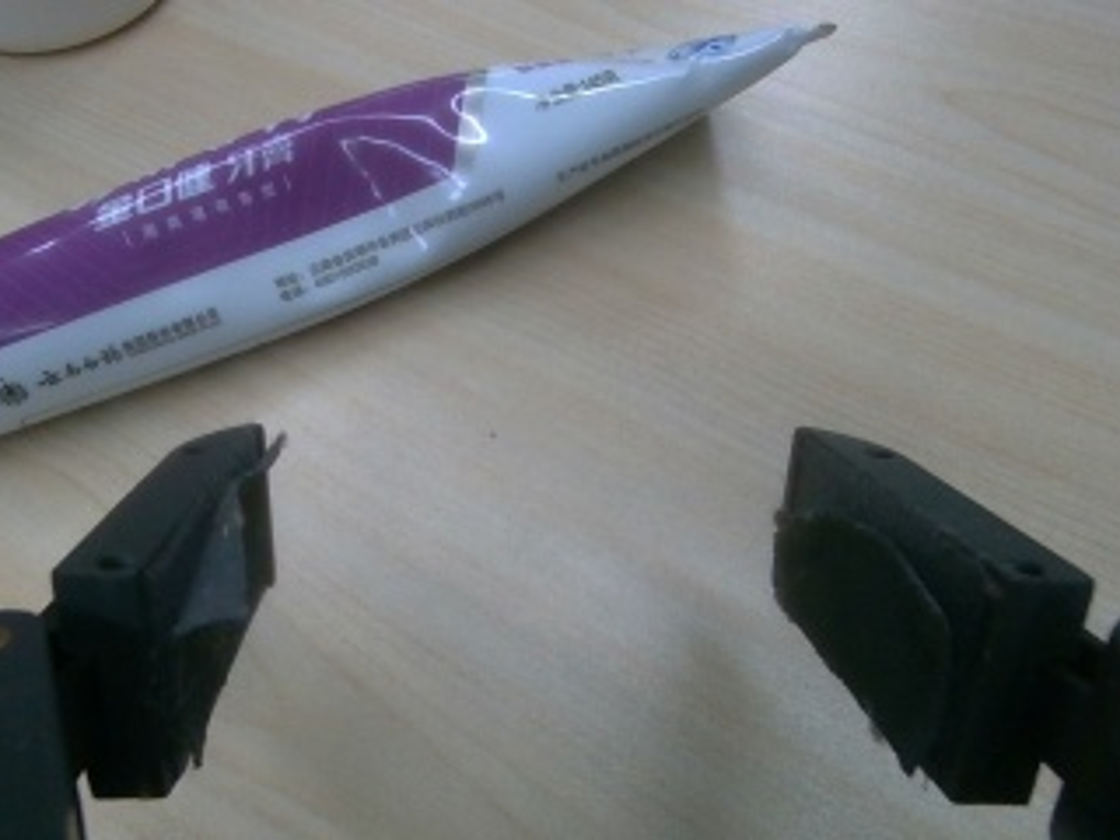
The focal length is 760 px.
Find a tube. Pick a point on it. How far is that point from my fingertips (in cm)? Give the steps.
Where the fingertips would meet: at (514, 464), depth ≈ 11.2 cm
Tube: at (309, 218), depth ≈ 13.9 cm
Forward = object depth - fingertip depth = 13.9 - 11.2 = 2.7 cm
Right of the fingertips ≈ -3.5 cm
Down from the fingertips ≈ -4.3 cm
Distance = sqrt(forward^2 + right^2 + down^2) = sqrt(2.7^2 + (-3.5)^2 + (-4.3)^2) = 6.2 cm
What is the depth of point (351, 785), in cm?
11.5
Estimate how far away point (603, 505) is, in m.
0.14
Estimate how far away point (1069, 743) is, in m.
0.06
